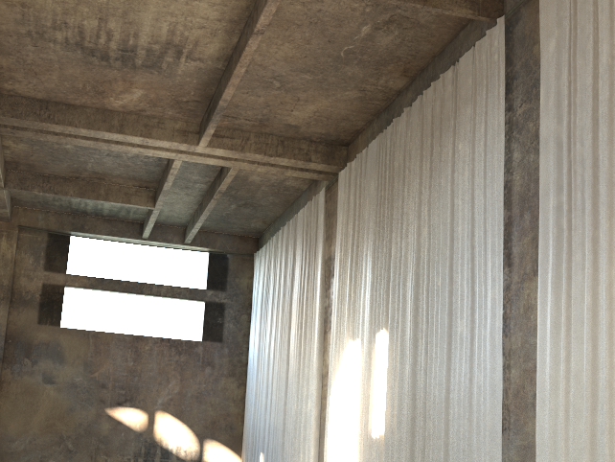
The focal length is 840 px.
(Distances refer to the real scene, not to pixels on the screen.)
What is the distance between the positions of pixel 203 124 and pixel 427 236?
660cm

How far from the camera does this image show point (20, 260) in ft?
88.1

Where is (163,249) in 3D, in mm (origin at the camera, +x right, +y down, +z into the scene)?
(-9821, 1273, 56863)

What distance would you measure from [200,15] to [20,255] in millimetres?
14771

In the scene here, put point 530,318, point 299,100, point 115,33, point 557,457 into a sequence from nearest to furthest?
1. point 557,457
2. point 530,318
3. point 115,33
4. point 299,100

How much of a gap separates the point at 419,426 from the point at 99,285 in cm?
1597

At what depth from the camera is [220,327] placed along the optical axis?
28.2 meters

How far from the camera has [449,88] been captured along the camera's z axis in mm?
14879

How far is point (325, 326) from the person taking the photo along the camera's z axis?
67.0ft

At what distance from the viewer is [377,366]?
1633 centimetres

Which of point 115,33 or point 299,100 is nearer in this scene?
point 115,33

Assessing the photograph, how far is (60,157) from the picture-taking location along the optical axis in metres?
22.3

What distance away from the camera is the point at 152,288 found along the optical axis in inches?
1098

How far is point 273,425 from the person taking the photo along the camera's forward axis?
2312 cm

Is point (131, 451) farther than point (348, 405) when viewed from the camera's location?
Yes

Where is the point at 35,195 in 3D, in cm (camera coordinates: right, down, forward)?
(-837, -111, 2559)

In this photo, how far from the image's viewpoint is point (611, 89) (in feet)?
34.0

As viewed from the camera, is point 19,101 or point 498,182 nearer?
point 498,182

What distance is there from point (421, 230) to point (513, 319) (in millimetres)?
3573

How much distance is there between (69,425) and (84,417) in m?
0.53

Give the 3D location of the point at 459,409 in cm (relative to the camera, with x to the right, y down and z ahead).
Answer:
(230, 272, 1280)

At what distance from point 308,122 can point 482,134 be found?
650 centimetres

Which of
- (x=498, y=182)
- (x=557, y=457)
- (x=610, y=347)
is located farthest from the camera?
(x=498, y=182)
